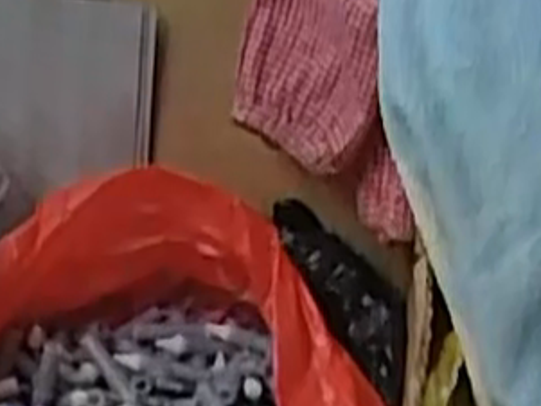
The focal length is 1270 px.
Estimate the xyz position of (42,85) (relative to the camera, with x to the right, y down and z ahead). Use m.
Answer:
(-0.116, -0.060, 0.659)

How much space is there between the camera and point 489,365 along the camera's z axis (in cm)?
51.2

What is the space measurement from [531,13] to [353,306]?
0.707 feet

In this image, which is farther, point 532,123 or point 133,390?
point 133,390

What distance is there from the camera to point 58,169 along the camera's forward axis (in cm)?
74.0

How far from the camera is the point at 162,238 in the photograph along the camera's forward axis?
0.631 metres

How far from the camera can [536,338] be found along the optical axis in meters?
0.511

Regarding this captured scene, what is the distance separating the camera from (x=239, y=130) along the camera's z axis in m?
0.641

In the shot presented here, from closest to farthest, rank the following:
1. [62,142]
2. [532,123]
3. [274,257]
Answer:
[532,123] → [274,257] → [62,142]

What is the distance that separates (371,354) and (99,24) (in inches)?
8.28

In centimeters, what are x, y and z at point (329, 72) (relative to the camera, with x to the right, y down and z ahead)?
(2.9, -6.2, 61.2)

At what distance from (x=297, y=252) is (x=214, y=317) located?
0.057m

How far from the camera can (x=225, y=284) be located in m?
0.664

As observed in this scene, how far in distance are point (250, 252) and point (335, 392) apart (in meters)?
0.080

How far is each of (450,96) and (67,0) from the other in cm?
20.5

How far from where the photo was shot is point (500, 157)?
49.8 centimetres

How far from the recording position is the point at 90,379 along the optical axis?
637 millimetres

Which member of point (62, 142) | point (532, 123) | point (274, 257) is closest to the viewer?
point (532, 123)

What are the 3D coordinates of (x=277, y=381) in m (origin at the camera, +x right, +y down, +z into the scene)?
(0.003, 0.085, 0.600)

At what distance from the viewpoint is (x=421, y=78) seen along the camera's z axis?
1.671 ft

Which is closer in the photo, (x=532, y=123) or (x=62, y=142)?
(x=532, y=123)

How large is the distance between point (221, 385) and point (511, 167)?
20.9 cm
